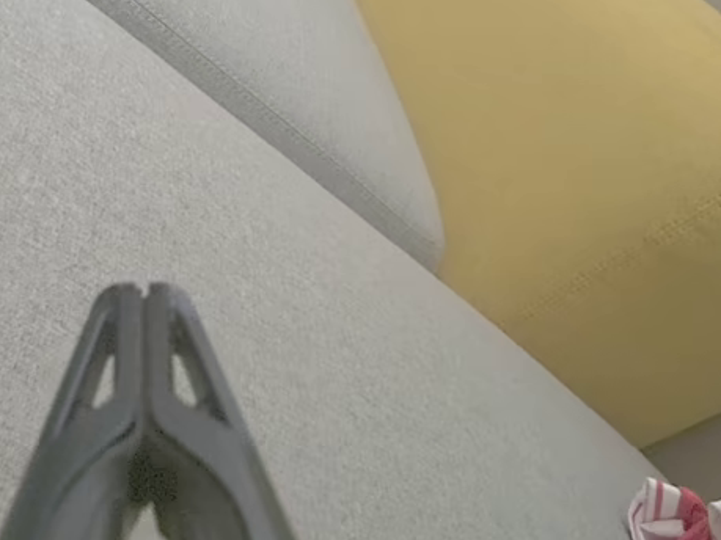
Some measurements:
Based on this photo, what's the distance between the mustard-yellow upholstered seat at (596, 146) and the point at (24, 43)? 67.8 centimetres
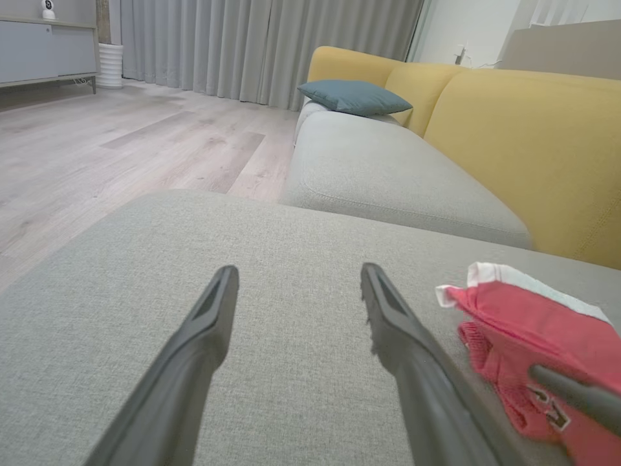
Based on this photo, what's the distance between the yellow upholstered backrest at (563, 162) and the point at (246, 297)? 80.7 centimetres
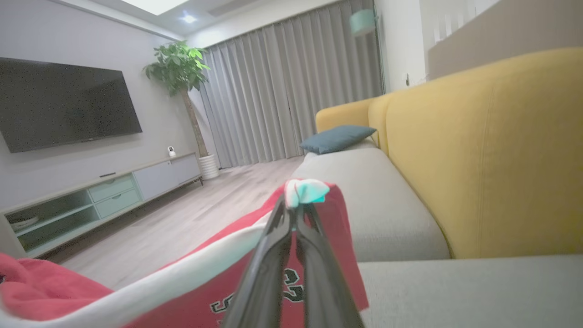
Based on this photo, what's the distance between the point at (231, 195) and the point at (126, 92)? 170.0 centimetres
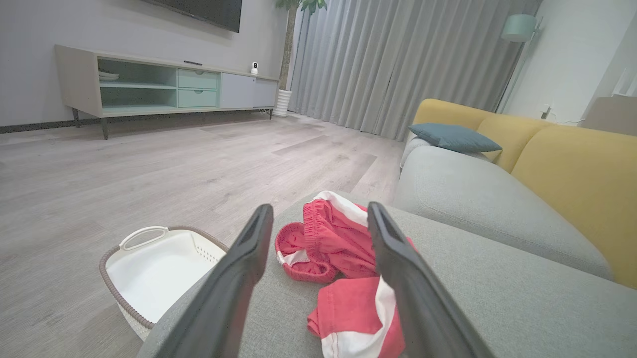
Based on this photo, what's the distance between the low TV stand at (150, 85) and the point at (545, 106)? 302.0 centimetres
